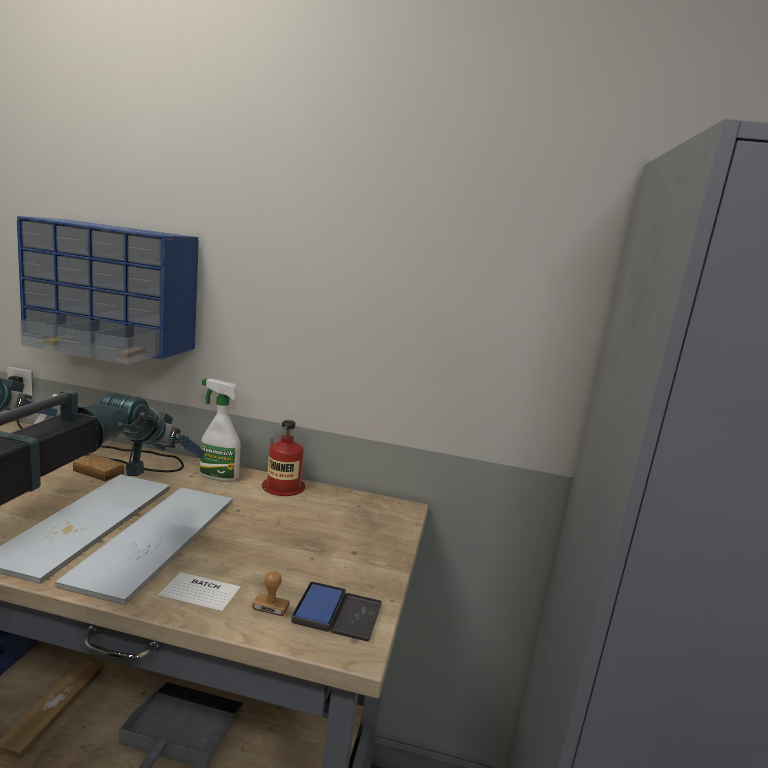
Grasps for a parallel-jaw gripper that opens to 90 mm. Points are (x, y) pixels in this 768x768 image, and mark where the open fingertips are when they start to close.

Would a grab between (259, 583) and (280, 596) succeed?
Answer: Yes

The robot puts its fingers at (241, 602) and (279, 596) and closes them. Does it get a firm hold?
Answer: No

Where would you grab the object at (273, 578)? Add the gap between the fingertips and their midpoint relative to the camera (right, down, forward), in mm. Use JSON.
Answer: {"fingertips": [[253, 591], [289, 584]], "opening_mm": 67, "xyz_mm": [-202, 368, 1008]}

